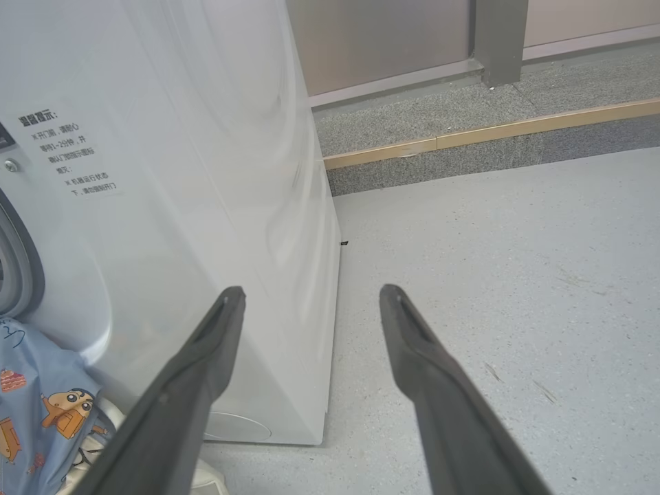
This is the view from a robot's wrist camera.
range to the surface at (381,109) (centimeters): 101.2
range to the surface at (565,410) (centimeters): 45.0
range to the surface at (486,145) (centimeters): 83.0
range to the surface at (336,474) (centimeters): 44.7
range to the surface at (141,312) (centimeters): 26.1
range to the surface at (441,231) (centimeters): 75.5
